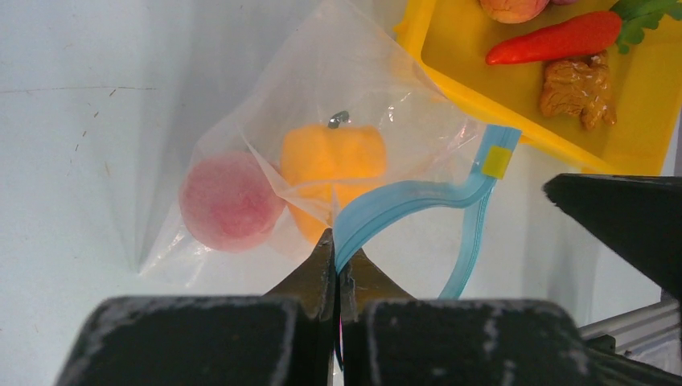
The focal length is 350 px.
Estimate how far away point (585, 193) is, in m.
0.157
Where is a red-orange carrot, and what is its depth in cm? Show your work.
Pixel: (585, 34)
Edges: (550, 25), (559, 58)
Apparent size = √((559 − 550)² + (58 − 25)²) = 34 px
Actual size ≈ 3.6 cm
Depth = focal length × actual size / apparent size = 350 × 3.6 / 34 = 37.1 cm
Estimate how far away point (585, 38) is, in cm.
37.3
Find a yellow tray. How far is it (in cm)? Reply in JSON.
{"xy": [448, 32], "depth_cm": 34.5}
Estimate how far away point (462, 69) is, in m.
0.357
